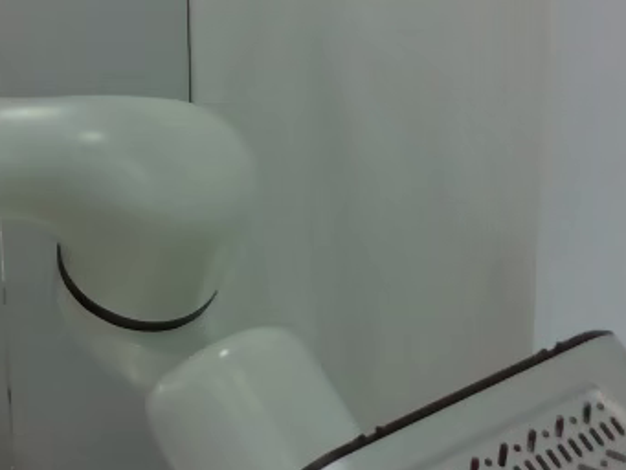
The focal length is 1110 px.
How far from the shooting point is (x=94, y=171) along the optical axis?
40.3cm

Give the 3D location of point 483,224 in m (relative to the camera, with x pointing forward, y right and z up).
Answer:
(1.150, 0.172, 0.010)

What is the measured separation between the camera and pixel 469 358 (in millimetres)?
1187

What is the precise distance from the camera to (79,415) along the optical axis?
72.47 inches

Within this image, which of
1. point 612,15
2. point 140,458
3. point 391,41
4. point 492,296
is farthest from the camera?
point 140,458

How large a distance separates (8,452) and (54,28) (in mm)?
695

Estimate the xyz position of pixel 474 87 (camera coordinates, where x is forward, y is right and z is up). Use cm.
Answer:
(115.4, 16.2, 14.9)

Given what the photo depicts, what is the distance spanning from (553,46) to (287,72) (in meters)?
0.777

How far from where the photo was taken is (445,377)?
48.40 inches

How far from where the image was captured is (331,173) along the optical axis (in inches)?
56.91

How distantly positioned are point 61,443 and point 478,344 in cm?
92.0

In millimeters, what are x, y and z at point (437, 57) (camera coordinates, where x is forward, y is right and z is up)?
(1210, 131, 188)

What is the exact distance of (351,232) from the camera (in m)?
1.403

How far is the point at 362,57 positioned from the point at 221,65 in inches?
18.02

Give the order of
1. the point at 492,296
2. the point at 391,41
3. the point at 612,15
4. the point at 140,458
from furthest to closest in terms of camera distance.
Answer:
the point at 140,458 > the point at 391,41 > the point at 492,296 > the point at 612,15

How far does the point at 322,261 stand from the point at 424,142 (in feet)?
0.975

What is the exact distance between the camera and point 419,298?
1.268 m

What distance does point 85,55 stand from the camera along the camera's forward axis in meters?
1.759

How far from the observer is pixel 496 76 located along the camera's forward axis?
1.118m

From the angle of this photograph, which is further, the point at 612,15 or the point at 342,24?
the point at 342,24

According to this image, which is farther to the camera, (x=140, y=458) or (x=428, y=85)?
(x=140, y=458)

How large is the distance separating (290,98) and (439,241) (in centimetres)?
40.6

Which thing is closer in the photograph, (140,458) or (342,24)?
(342,24)
